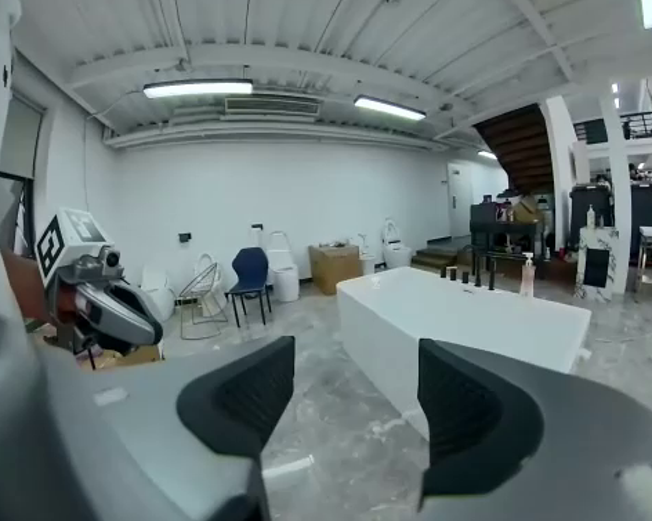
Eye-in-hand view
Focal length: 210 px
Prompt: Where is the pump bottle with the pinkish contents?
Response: It is on the rim of the white bathtub, next to the black taps.

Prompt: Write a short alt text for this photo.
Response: A wide-angle view past two dark gripper fingers of a white-walled room with a bathtub, chairs and a cardboard box.

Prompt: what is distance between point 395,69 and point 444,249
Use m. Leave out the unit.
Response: 3.50

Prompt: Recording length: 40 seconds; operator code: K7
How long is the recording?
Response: 40 seconds

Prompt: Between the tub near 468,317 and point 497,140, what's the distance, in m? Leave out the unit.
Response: 4.28

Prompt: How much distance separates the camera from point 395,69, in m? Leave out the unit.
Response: 1.89

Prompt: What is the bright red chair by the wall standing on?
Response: The chair is dark blue, and it's on the grey floor.

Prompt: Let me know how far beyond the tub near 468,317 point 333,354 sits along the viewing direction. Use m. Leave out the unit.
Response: 0.78

